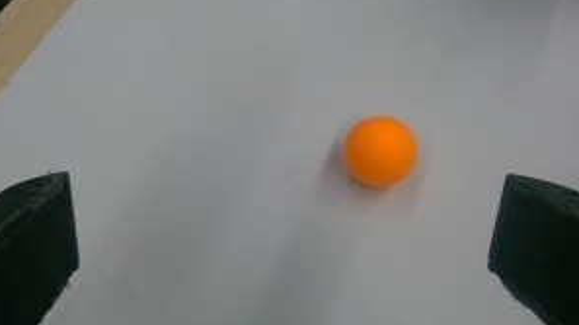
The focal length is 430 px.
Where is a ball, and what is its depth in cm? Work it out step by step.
Pixel: (381, 150)
Edge pixels: (342, 151), (418, 151)
Size in the image = 418 - 342 = 76 px
Real size ≈ 4.1 cm
Depth = focal length · real size / size in the image = 430 · 4.1 / 76 = 23.2 cm
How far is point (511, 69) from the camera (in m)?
0.28
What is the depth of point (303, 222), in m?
0.25
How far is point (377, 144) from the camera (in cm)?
22.8
